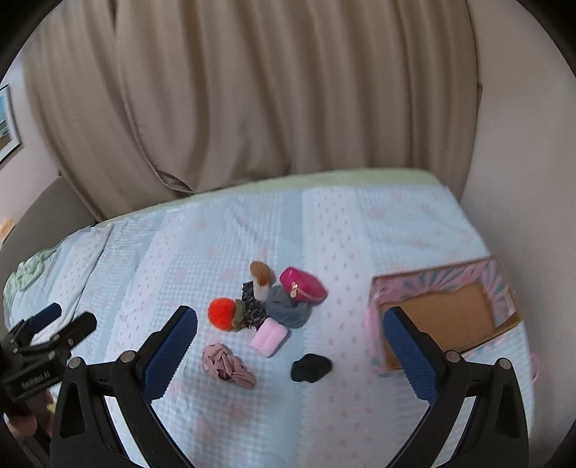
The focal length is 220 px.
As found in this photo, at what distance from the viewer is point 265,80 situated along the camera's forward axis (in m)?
0.642

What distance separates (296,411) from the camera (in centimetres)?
35.8

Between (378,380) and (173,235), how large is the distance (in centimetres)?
80.0

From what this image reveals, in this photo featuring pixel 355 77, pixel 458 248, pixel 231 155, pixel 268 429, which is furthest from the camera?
pixel 231 155

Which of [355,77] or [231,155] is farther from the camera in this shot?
[231,155]

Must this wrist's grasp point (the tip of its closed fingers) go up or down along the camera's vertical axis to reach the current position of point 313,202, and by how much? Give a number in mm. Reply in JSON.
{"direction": "up", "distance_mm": 170}

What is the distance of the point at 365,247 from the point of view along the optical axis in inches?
21.78

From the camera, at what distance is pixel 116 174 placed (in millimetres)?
855

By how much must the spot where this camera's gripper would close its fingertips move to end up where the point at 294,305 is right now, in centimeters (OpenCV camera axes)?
(1.2, 9.6, 33.3)

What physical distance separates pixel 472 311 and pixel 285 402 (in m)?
0.456

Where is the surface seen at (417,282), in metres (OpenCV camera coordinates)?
(0.250, 0.075, 0.374)

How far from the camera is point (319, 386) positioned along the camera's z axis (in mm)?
385

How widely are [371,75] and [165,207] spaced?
1.009 m

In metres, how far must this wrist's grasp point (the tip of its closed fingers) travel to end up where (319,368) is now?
0.327

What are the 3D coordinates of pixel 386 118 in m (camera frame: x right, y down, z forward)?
(0.381, -0.490, 0.698)

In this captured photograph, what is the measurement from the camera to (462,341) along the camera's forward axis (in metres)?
0.315

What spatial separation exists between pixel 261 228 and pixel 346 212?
264 mm

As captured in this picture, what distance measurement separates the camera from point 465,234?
0.512 metres

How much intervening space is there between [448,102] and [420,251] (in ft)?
1.939

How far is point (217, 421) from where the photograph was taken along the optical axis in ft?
1.174

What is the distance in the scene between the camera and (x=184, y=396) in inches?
15.76

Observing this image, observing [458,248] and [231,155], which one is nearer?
[458,248]

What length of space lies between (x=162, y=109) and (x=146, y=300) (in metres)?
0.722

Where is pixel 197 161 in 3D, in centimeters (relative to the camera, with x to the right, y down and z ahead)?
(-38.1, -34.3, 82.1)

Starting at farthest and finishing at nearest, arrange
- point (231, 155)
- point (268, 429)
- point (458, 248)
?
point (231, 155) → point (458, 248) → point (268, 429)

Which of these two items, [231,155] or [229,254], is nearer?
[229,254]

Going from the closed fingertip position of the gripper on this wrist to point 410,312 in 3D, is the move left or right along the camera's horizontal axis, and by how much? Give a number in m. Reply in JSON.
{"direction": "right", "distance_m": 0.256}
